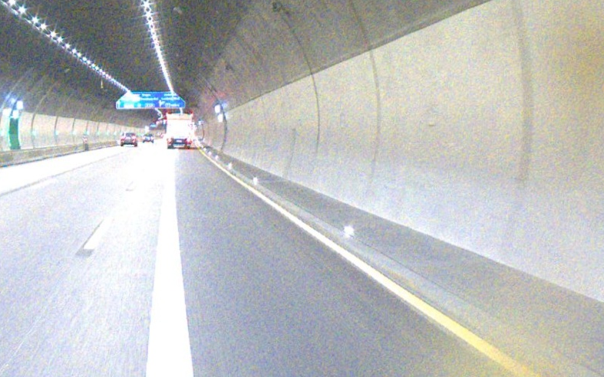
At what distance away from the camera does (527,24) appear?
14.2 meters

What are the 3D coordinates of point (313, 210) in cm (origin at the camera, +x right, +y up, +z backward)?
(21, -40, -2415)

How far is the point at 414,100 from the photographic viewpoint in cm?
2077

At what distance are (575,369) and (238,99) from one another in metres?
63.5

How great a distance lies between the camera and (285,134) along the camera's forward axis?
44.7 m

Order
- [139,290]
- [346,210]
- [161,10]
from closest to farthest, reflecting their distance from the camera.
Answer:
[139,290] < [346,210] < [161,10]

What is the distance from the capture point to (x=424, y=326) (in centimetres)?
1036

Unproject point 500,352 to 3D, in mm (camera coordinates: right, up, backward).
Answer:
(1425, -1121, -9175)

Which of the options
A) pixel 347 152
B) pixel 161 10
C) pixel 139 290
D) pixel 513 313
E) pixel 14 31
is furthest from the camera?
pixel 14 31

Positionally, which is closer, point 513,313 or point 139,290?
point 513,313

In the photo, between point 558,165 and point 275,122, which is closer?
point 558,165

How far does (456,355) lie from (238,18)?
3529cm

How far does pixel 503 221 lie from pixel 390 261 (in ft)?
4.69

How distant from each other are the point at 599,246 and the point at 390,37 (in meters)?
10.9

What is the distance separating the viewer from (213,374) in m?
8.14

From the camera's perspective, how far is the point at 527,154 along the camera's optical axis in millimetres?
14448

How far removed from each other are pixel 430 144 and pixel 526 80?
5081 mm

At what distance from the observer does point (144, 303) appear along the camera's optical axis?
11260mm

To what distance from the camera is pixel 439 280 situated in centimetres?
1277

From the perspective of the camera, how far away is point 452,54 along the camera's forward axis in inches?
704

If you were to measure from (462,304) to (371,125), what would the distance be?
14.3m

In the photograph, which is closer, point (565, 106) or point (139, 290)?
point (139, 290)

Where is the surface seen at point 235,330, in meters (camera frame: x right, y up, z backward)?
(-0.52, -1.07, -9.79)
